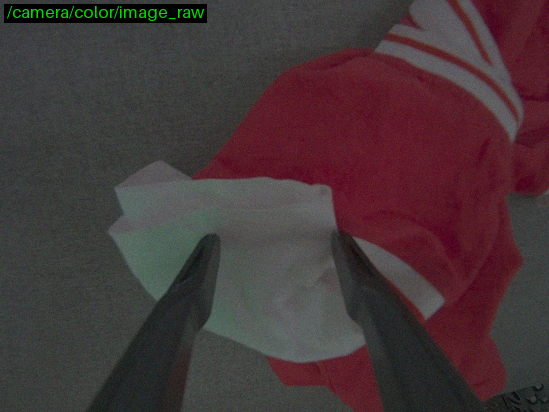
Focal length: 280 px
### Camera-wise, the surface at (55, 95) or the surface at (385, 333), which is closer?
The surface at (385, 333)

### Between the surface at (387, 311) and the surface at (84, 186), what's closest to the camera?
The surface at (387, 311)

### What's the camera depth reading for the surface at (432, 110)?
11.4 centimetres

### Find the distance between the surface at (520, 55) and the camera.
13.3 centimetres

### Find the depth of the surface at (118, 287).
15.6 centimetres

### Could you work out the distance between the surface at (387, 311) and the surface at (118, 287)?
14.5 centimetres

